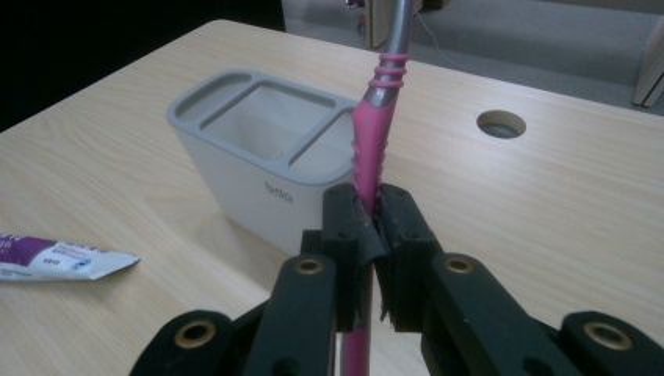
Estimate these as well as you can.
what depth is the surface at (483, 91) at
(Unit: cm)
Approximately 40.7 cm
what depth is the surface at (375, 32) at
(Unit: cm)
Approximately 180.6 cm
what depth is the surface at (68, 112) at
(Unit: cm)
Approximately 46.9 cm
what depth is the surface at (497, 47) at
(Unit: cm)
Approximately 166.1 cm
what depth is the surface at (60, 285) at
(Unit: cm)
Approximately 28.4 cm
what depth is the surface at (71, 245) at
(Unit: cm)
Approximately 28.5 cm
